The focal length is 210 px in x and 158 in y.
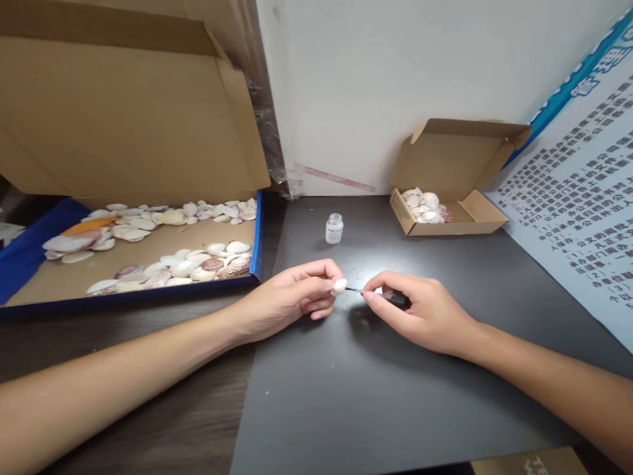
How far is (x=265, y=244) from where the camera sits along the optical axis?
33.2cm

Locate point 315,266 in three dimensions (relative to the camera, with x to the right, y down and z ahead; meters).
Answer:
(0.000, 0.039, 0.220)

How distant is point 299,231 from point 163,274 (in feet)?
0.604

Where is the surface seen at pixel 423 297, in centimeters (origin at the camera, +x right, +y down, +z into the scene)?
(9.8, 7.4, 17.8)

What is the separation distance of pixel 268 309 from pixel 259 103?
314 millimetres

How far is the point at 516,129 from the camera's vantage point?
0.256 m

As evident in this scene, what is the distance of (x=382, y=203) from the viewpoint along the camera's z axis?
413mm

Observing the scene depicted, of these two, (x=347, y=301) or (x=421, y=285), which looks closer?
(x=421, y=285)

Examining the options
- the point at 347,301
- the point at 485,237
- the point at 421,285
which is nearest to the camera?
the point at 421,285

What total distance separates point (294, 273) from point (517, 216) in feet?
1.326

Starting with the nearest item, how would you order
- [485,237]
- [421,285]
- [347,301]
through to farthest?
1. [421,285]
2. [347,301]
3. [485,237]

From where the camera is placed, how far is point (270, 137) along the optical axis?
0.305 meters

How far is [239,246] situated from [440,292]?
0.270m

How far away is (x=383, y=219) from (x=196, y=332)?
324 mm

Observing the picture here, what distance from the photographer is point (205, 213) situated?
373 mm

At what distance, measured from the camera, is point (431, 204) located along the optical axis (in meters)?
0.292

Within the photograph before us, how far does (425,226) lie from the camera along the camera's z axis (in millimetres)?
334

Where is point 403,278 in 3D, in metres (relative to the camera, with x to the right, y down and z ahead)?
(0.086, 0.053, 0.193)

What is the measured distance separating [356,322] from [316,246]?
0.499 ft

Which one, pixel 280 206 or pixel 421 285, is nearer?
pixel 421 285

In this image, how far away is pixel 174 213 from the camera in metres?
0.367

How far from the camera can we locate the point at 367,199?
42.7cm
